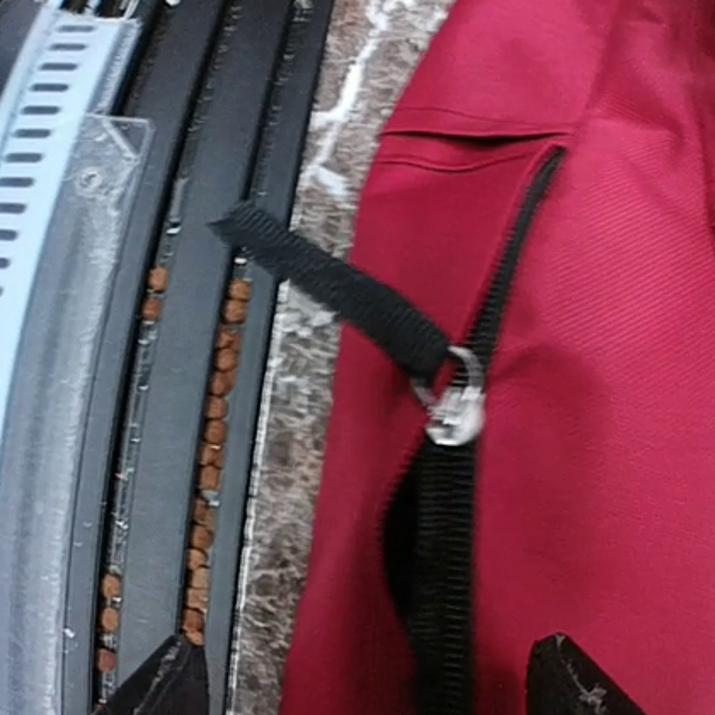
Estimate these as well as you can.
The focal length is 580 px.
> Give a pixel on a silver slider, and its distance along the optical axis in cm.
(453, 407), 9.9 cm
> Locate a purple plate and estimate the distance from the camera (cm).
no purple plate visible
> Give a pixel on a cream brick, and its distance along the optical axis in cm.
can't see any cream brick
